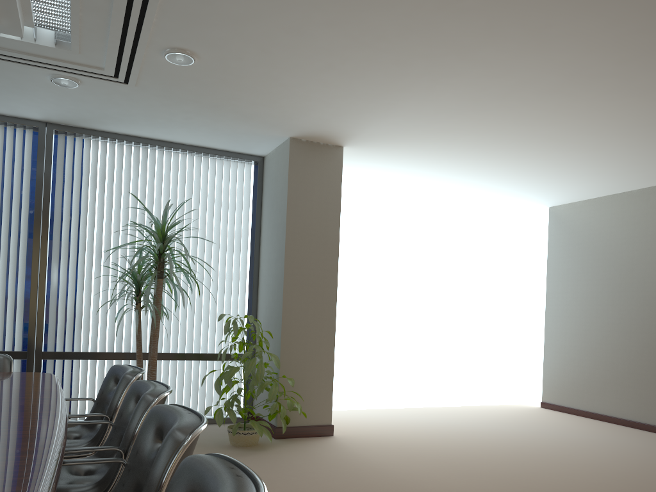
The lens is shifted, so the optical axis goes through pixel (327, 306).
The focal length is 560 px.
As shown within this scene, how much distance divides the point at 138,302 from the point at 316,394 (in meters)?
1.99

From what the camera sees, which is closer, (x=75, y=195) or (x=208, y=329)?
(x=75, y=195)

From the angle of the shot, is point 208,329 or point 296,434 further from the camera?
point 208,329

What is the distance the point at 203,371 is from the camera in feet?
20.7

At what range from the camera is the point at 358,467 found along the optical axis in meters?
4.71

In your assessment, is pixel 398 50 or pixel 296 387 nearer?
pixel 398 50

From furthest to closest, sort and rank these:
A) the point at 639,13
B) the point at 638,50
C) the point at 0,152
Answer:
the point at 0,152, the point at 638,50, the point at 639,13

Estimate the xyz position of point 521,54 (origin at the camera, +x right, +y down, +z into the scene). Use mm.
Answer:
(1280, -1664, 3731)

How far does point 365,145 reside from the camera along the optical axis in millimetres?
5863

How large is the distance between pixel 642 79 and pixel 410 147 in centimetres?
230

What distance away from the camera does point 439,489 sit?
4.22 m

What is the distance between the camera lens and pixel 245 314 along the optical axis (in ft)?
21.5

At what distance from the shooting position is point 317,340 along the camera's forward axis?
5.84 meters

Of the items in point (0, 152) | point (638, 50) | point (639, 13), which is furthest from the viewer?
point (0, 152)

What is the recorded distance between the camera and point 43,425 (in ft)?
7.83

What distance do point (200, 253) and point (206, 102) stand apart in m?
1.90

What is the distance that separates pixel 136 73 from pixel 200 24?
1006 mm

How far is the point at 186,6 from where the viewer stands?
332 cm

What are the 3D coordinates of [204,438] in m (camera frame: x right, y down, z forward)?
(-1.21, 1.30, 5.54)

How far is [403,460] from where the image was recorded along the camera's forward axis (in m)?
5.03

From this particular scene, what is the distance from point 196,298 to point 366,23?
3.71 m

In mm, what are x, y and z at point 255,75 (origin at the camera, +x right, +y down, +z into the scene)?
(-547, -1736, 4248)

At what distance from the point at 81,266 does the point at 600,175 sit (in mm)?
5902
